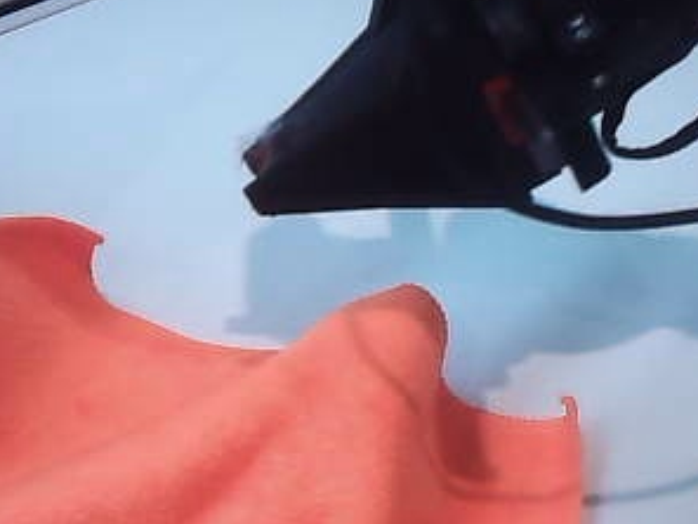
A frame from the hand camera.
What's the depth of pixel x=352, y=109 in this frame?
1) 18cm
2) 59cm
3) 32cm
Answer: 3) 32cm
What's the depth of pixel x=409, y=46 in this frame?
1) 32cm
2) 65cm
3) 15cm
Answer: 1) 32cm
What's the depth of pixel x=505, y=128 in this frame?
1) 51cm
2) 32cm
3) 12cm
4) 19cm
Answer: 2) 32cm
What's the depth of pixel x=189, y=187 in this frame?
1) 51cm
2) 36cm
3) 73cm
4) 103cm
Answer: 1) 51cm
